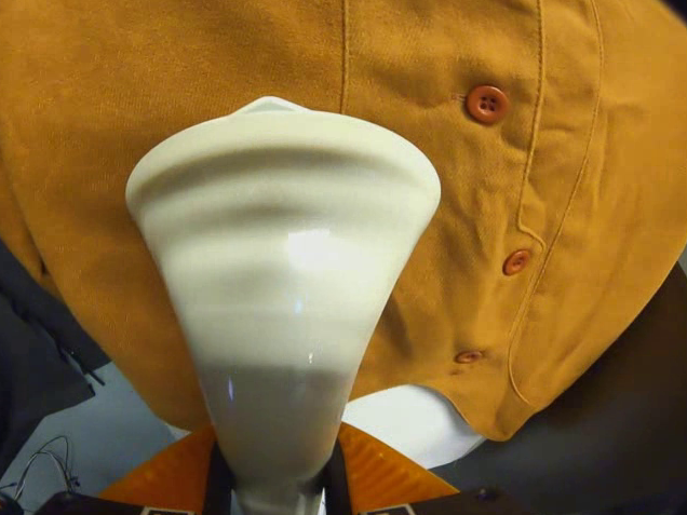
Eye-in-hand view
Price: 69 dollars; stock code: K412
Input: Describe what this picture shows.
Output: A glossy cream object with a wide, flared end is held by a gripper in front of an orange-brown buttoned garment.
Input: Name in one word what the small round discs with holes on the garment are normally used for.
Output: Fastening
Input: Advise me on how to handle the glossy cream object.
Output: Grip it gently but securely at its narrow end, since its surface looks smooth and may be slippery.
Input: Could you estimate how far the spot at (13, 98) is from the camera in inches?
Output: 2.9 in
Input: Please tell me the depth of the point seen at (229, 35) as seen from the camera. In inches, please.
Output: 3.2 in
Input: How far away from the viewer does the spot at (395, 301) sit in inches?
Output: 6.1 in
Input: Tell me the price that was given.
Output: The price is 69 dollars.
